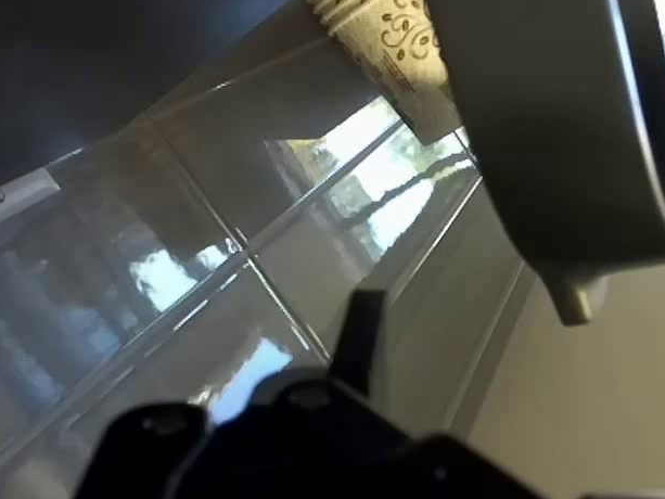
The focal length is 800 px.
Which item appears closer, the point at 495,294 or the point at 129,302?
the point at 129,302

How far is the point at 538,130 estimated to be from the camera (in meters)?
0.14

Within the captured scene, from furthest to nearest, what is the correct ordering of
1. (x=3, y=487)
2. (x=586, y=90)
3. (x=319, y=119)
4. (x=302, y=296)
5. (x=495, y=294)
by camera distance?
(x=495, y=294) → (x=319, y=119) → (x=302, y=296) → (x=3, y=487) → (x=586, y=90)

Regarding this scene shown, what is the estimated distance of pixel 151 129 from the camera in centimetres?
54.1

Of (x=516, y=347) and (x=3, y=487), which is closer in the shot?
(x=3, y=487)

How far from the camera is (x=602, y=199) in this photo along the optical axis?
14.8 cm

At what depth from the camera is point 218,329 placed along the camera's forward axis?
0.51m

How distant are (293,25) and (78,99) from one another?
541 mm

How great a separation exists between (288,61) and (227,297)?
0.27m

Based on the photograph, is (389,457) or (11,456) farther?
(11,456)

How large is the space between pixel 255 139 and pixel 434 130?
0.14m

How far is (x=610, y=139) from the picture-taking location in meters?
0.14

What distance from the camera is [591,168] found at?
14.4 centimetres

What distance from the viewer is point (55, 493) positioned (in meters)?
0.39

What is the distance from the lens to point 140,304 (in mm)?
473

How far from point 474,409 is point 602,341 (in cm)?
12.8

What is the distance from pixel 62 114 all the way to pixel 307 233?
39.0 cm

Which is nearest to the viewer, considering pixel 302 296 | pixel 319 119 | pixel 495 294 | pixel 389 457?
pixel 389 457

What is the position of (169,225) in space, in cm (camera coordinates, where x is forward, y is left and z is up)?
(51.6, 9.9, 1.5)

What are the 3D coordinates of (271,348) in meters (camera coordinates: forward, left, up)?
(0.534, 0.038, -0.065)

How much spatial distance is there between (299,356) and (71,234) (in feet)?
0.55

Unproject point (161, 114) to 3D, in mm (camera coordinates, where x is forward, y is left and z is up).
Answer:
(555, 113, 91)

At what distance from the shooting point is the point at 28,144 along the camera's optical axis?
0.812ft
